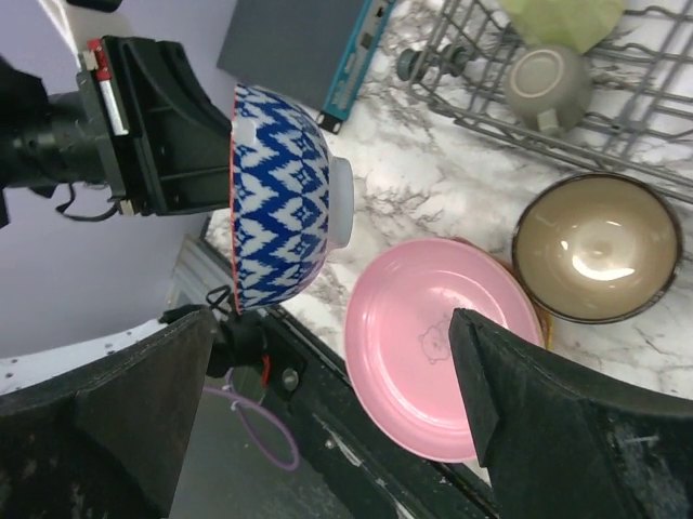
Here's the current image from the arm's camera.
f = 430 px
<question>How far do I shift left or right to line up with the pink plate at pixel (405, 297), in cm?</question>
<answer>Right by 6.2 cm.</answer>
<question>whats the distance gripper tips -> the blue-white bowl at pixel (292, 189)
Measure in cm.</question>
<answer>5.8 cm.</answer>
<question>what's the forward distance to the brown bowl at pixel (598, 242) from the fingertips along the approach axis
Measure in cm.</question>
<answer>15.6 cm.</answer>
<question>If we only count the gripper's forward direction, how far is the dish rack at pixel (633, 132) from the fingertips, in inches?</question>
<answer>8.6 in.</answer>
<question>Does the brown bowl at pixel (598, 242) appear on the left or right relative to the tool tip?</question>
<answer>Right.</answer>
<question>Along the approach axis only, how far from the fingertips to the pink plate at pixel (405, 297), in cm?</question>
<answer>16.4 cm.</answer>
